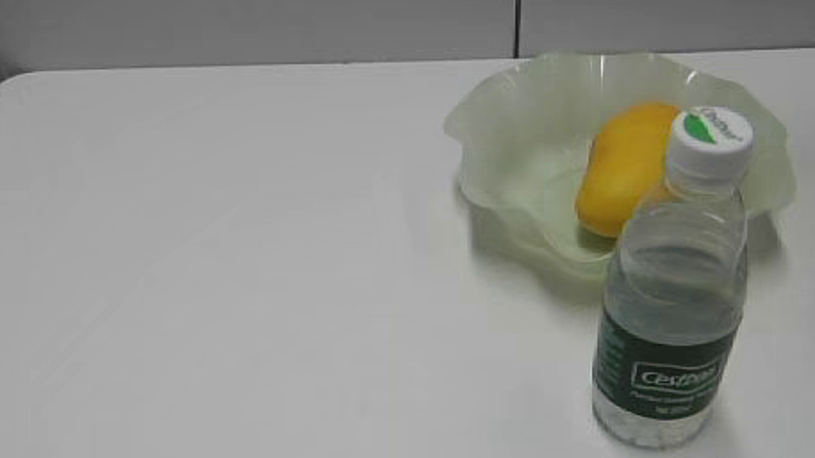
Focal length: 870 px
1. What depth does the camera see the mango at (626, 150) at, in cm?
Approx. 53.0 cm.
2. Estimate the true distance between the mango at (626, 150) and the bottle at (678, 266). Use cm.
Approx. 19.2 cm.
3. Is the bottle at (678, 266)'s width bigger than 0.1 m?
Nope.
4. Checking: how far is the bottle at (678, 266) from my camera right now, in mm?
Approx. 359 mm.
